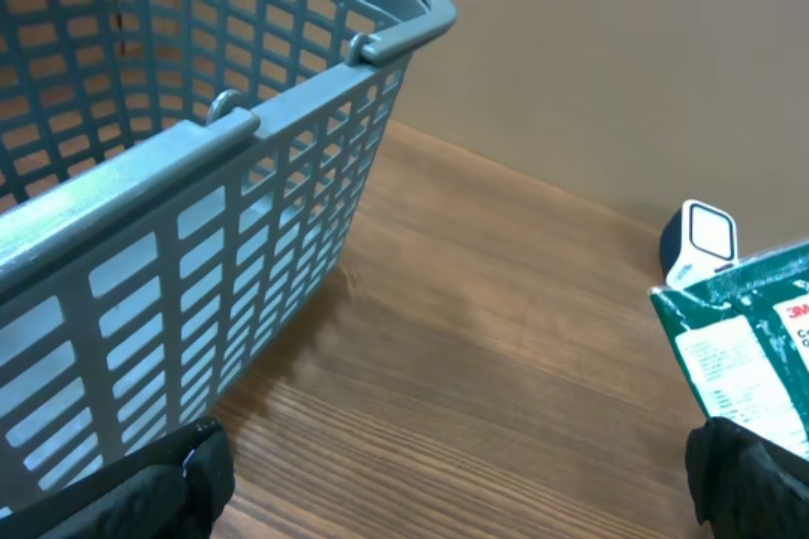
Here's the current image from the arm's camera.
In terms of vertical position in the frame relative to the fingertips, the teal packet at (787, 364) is further up.
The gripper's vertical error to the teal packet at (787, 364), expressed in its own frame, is 13.6 cm down.
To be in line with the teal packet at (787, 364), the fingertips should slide 22.4 cm to the right.
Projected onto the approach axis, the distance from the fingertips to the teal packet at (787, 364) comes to 20.4 cm.
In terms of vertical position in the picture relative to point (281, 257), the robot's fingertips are further down.
